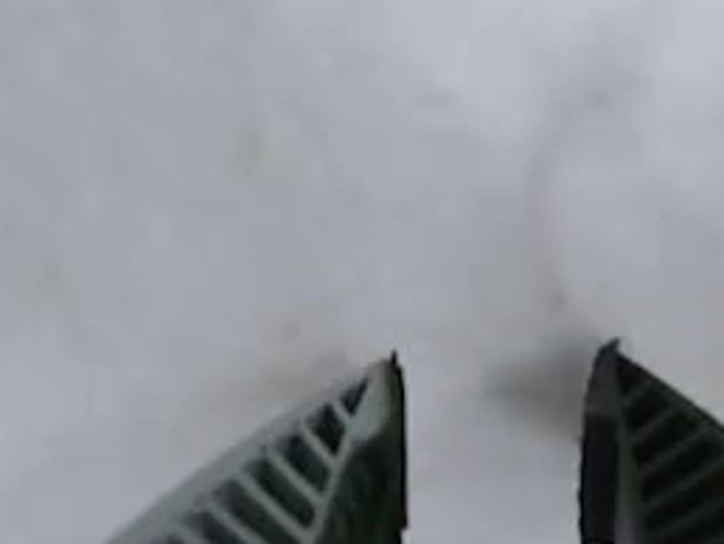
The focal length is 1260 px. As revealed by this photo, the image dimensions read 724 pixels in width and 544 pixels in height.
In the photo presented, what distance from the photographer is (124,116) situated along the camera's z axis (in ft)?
0.41

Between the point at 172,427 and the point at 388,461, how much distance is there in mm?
28

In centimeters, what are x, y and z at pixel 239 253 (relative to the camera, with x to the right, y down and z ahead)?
(-1.2, -0.2, 12.7)

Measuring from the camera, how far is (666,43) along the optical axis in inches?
4.59

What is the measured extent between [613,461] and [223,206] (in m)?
0.04

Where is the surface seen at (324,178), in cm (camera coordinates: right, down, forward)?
(-0.4, -0.9, 12.4)

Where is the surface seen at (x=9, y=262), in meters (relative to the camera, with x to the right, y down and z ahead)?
(-0.035, -0.001, 0.130)

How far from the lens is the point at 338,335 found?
5.08 inches

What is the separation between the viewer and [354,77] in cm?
12.1

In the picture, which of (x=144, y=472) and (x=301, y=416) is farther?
(x=144, y=472)

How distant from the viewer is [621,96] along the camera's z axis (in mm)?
119

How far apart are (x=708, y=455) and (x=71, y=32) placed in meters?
0.07

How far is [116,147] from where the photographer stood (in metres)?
0.12

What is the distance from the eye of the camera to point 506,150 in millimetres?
121

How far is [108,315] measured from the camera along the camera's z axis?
13.1 cm

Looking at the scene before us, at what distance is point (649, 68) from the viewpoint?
11.8 cm

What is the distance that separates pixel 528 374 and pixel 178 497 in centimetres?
4.0

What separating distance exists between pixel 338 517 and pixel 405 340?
0.03 metres

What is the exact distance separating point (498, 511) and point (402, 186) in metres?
0.04
